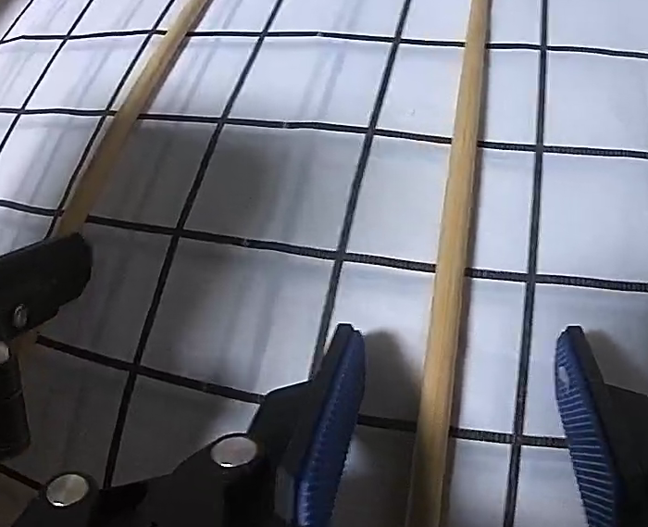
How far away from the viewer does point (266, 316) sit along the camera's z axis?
13.9 cm

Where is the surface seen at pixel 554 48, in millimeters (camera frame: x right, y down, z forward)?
(69, -66, 156)

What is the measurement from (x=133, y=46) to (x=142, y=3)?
0.028m

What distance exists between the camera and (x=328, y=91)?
16.7 cm

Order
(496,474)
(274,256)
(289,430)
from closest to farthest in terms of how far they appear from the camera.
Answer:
1. (289,430)
2. (496,474)
3. (274,256)

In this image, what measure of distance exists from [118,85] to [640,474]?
0.191 meters

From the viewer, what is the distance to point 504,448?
0.372 ft

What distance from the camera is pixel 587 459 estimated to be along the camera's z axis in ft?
0.274

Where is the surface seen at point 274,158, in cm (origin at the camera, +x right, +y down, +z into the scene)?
(-1.4, -2.9, 16.0)

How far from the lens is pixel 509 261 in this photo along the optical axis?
131mm

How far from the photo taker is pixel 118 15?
0.208 m

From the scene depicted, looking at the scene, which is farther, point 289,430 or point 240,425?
point 240,425

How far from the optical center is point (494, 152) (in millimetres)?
146

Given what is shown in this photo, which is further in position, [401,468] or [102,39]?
[102,39]

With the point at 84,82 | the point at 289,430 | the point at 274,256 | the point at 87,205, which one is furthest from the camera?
the point at 84,82

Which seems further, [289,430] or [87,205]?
[87,205]

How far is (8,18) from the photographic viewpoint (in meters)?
0.231

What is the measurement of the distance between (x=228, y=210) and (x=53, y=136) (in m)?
0.083

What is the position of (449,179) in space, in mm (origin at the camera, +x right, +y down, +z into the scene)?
(32, -22, 145)

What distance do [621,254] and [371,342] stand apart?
64 millimetres

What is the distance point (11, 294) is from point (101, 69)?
0.365 ft

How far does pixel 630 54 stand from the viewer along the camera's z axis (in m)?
0.148

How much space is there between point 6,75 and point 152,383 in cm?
15.9
